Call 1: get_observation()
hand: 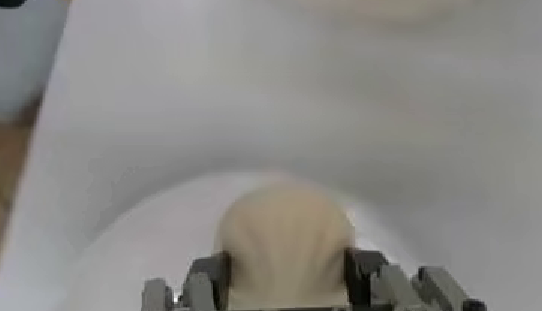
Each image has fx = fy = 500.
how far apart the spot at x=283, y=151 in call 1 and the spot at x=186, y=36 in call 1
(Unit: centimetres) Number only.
12.9

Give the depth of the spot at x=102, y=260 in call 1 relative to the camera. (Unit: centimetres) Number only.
38.1

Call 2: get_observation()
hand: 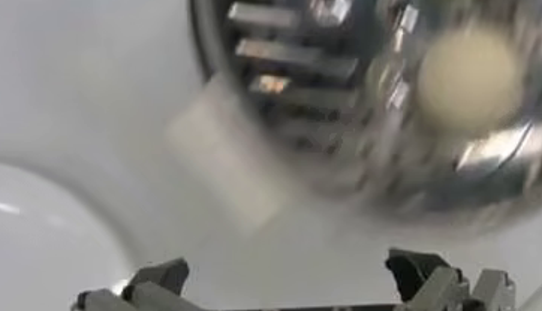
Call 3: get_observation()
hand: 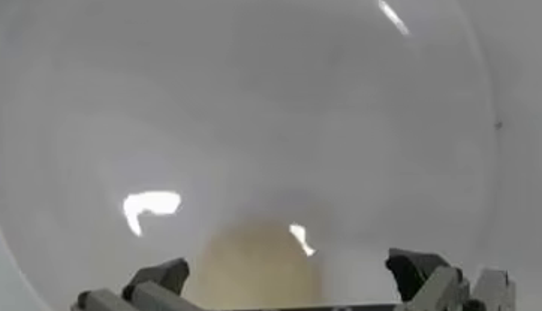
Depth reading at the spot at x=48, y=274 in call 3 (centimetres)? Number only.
29.9

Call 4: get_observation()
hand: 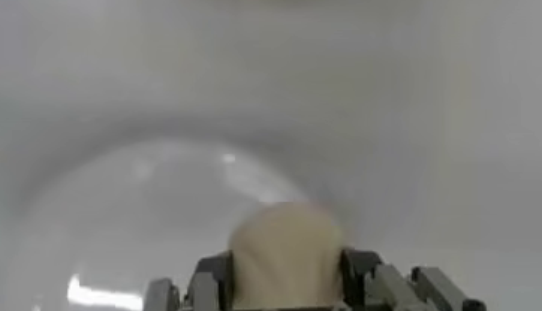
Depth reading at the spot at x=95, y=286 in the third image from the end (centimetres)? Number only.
46.1

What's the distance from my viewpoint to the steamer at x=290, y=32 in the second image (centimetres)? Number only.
33.8

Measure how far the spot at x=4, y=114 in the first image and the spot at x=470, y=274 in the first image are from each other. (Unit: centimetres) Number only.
85.2

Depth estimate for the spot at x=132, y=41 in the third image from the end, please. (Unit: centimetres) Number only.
46.1

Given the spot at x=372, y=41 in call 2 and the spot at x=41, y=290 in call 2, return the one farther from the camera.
spot at x=41, y=290 in call 2

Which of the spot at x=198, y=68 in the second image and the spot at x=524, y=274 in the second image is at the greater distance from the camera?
spot at x=524, y=274 in the second image

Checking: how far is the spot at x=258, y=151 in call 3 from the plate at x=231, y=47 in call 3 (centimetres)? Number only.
7.0

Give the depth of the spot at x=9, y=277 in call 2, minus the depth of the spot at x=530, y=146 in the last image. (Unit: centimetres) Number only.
-7.7

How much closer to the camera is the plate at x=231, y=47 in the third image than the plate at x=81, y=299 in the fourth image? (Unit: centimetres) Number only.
10.5

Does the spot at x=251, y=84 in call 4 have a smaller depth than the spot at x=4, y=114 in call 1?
Yes.

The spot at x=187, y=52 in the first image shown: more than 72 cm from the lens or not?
No.

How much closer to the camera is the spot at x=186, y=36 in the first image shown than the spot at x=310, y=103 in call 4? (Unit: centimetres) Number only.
6.4

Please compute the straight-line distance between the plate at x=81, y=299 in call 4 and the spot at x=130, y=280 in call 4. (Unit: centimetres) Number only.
4.4

